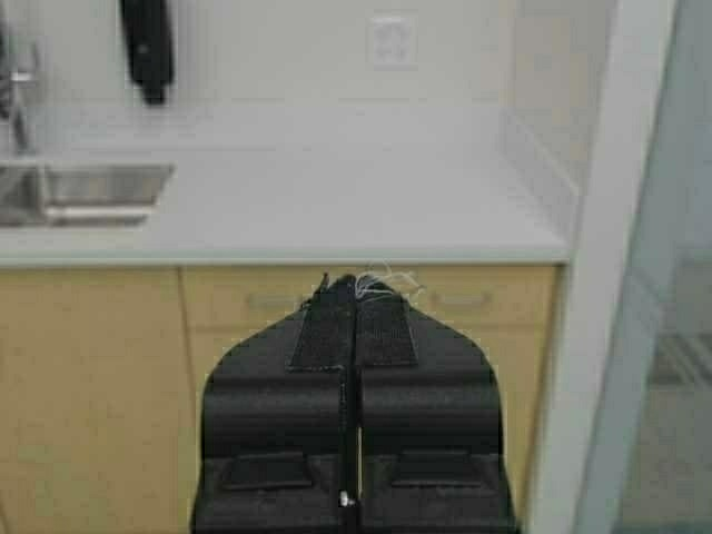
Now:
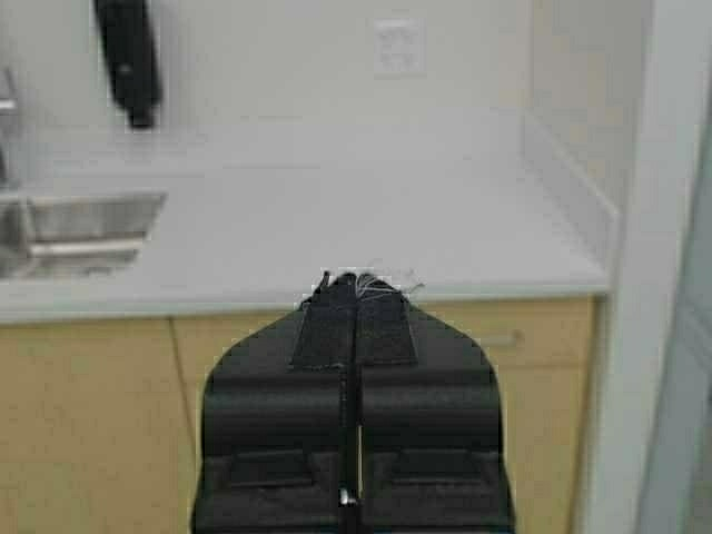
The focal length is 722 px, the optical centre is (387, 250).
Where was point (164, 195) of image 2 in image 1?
[172, 167]
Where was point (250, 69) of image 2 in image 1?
[256, 55]
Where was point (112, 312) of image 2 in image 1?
[129, 259]
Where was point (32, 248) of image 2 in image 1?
[47, 211]
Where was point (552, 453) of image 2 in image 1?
[514, 408]
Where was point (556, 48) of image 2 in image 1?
[533, 48]
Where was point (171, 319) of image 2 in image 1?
[180, 270]
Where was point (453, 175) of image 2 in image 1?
[436, 160]
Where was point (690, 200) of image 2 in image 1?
[639, 181]
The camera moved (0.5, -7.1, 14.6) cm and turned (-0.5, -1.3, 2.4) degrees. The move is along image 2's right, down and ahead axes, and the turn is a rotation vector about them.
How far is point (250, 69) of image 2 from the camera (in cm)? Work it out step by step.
In image 1: (256, 55)
Lens distortion: small
Without the rotation = (256, 55) rotated by (0.5, 1.3, -2.4) degrees = (264, 54)
Parallax in y = 54 - 69 = -15 px
Pixels from centre = 54 - 250 = -196 px
Depth = (focal length * move down - pixels from centre * move ahead) / parallax = (722 * (-7.1) - (-196) * 14.6) / (-15) = (-5126.2 - (-2861.6)) / (-15) = -2264.6 / (-15) = 151.0 cm
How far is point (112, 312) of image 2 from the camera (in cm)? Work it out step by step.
In image 1: (129, 259)
Lens distortion: small
Without the rotation = (129, 259) rotated by (0.5, 1.3, -2.4) degrees = (148, 263)
Parallax in y = 263 - 312 = -49 px
Pixels from centre = 263 - 250 = 13 px
Depth = (focal length * move down - pixels from centre * move ahead) / parallax = (722 * (-7.1) - 13 * 14.6) / (-49) = (-5126.2 - 189.8) / (-49) = -5316 / (-49) = 108.5 cm
